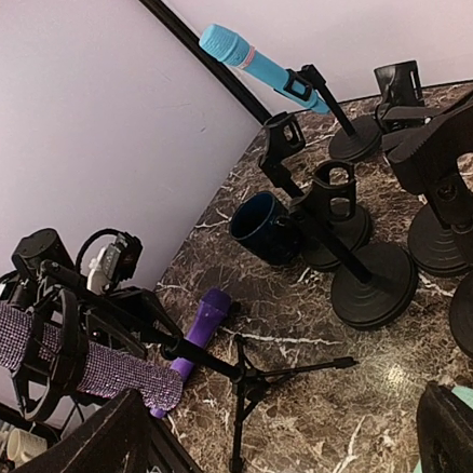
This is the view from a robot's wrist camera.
Question: To find the black stand at (375, 282) in a copy of this photo flipped top-to-bottom, should you look on the right or left?
Answer: right

Question: Of the right or left border of the picture, which does the black stand at (375, 282) sit nearer to?
Answer: right

